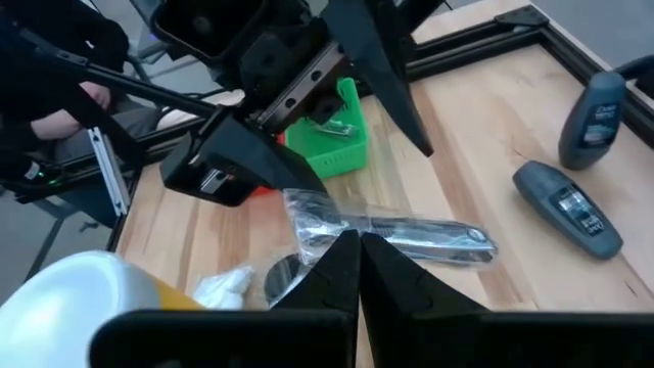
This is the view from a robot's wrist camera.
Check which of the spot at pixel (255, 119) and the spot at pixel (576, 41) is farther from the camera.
The spot at pixel (576, 41)
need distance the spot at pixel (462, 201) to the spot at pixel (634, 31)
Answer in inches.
About 79.4 in
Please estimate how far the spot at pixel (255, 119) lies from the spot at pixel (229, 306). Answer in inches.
About 10.0 in
